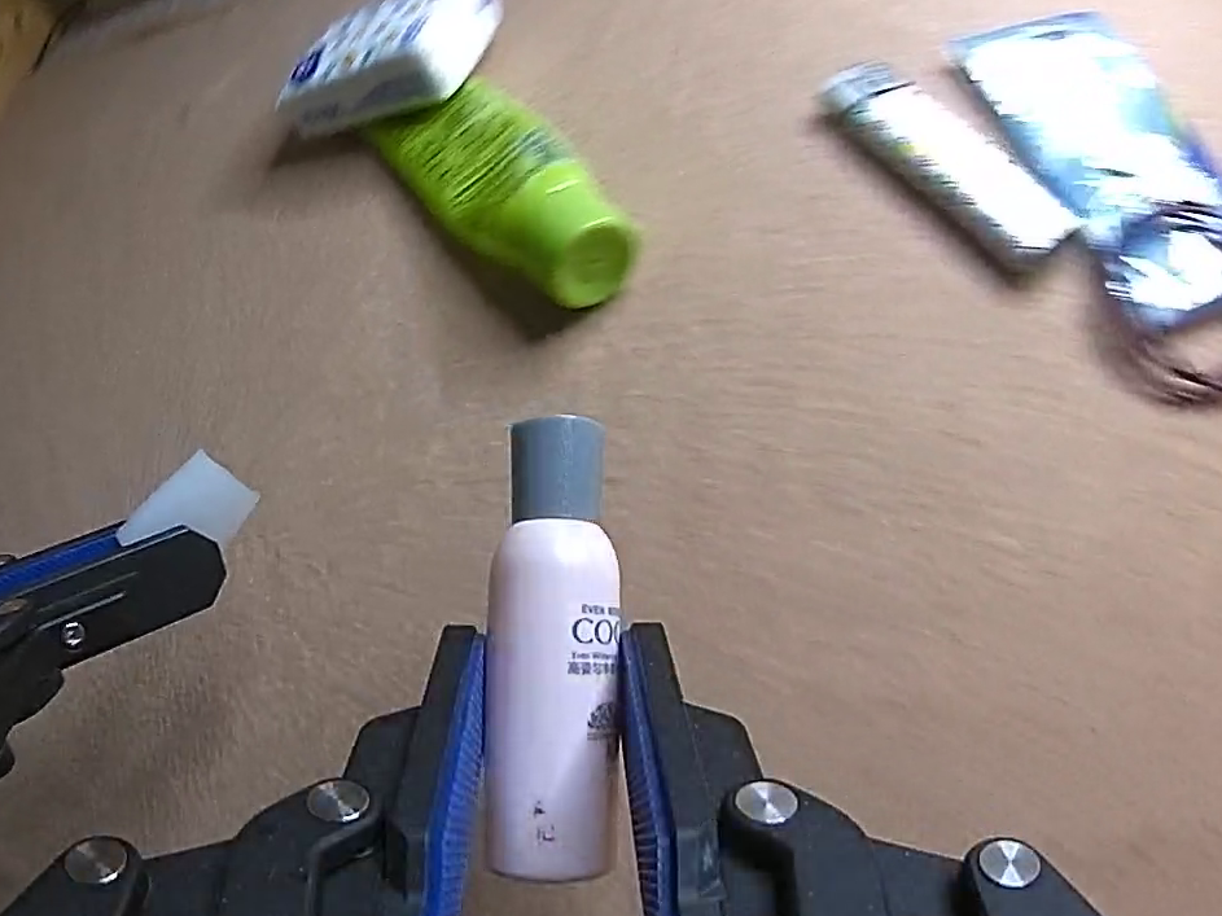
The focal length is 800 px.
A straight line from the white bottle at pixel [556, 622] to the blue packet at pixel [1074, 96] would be 21.0cm long.
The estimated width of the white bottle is 1.9cm.
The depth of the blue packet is 18.1cm.
